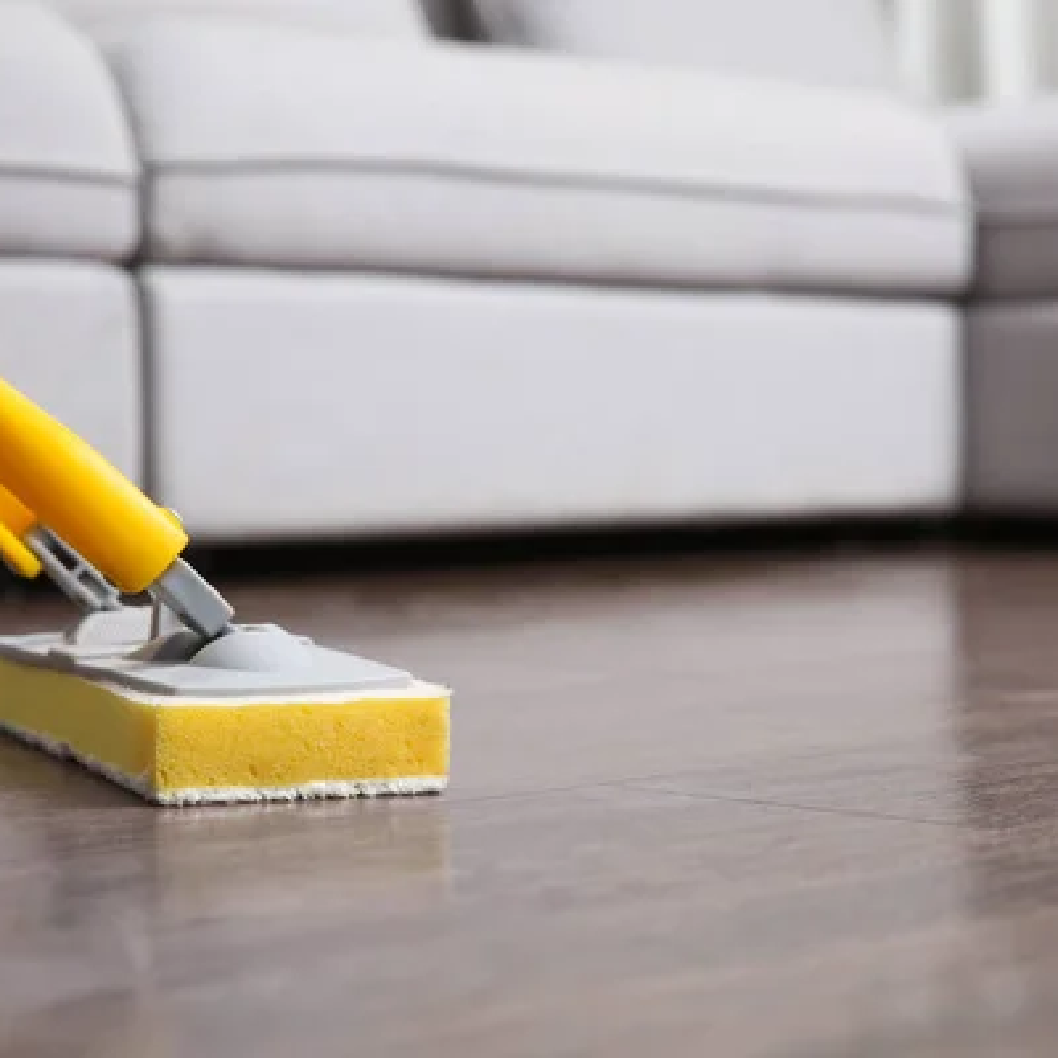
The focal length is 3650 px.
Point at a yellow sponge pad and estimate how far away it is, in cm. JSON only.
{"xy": [226, 736], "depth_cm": 148.5}
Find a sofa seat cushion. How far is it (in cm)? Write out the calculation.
Position in the image: (535, 167)
Endpoints: (138, 128), (964, 207)
Size in the image = sqrt((964 - 138)^2 + (207 - 128)^2) = 830 px
Actual size ≈ 67.3 cm
Distance from the camera = focal length * actual size / size in the image = 3650 * 67.3 / 830 = 296.0 cm
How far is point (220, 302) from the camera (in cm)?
271.7
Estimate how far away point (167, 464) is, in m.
2.695
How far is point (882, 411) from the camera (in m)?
3.346
